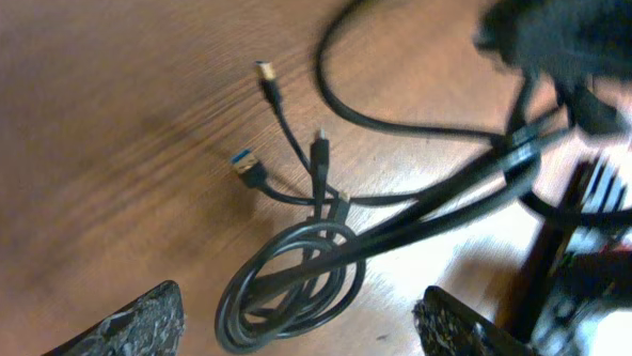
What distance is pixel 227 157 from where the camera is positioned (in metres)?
0.290

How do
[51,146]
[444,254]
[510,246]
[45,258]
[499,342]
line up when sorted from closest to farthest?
1. [499,342]
2. [45,258]
3. [51,146]
4. [444,254]
5. [510,246]

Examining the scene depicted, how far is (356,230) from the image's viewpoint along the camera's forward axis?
314mm

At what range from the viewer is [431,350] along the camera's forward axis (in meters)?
0.093

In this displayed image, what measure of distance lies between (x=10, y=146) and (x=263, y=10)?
0.248 metres

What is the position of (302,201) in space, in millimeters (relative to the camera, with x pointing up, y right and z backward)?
(-20, -12, -303)

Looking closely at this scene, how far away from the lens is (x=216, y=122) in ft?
0.967

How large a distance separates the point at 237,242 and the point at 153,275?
0.064 m

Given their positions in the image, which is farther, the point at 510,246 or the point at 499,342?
the point at 510,246

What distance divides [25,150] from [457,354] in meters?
0.288

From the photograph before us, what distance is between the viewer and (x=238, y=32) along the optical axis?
0.332m

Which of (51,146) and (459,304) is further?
(51,146)

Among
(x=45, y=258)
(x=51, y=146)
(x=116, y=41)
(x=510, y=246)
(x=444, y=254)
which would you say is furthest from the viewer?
(x=510, y=246)

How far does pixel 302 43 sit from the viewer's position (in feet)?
1.173

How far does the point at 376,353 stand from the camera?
0.940 feet

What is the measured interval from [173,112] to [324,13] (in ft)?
0.673

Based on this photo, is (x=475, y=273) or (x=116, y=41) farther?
(x=475, y=273)

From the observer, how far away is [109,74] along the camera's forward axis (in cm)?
27.3

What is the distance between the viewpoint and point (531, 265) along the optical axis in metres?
0.386

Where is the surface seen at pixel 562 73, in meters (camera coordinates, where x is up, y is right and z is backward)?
(0.034, 0.079, -0.112)

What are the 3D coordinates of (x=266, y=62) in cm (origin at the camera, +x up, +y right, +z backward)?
(11.1, -4.8, -33.3)

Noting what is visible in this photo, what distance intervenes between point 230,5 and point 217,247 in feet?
0.769

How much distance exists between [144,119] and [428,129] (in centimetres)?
28.6
